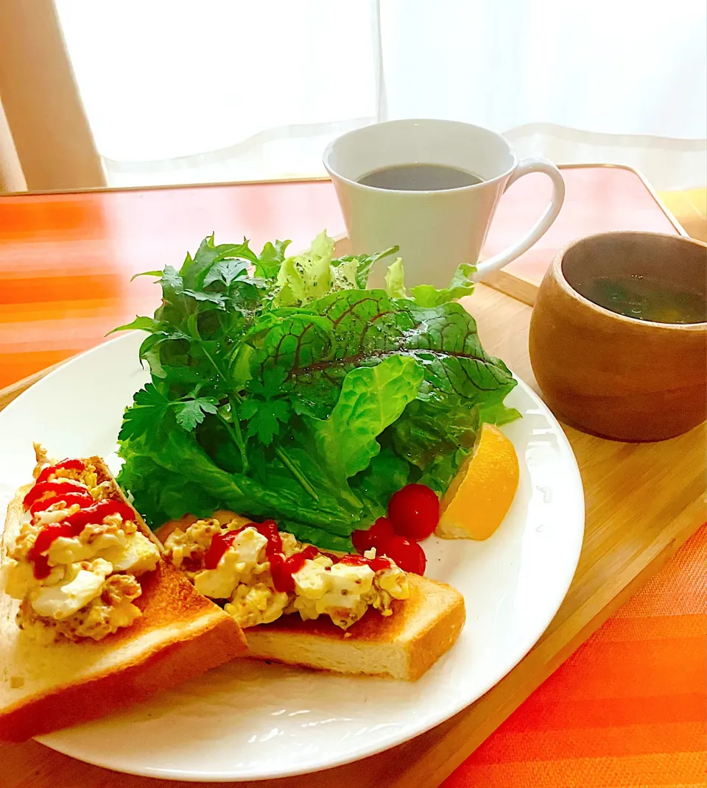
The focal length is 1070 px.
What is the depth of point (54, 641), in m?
0.369
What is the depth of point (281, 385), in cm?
44.3
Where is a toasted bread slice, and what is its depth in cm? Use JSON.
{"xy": [364, 637], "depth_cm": 37.4}
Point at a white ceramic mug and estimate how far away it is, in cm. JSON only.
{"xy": [432, 212], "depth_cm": 51.4}
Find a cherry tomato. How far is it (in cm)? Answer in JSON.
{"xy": [414, 511], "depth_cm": 43.5}
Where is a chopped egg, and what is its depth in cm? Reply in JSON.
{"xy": [262, 588], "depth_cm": 37.7}
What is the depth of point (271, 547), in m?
0.386
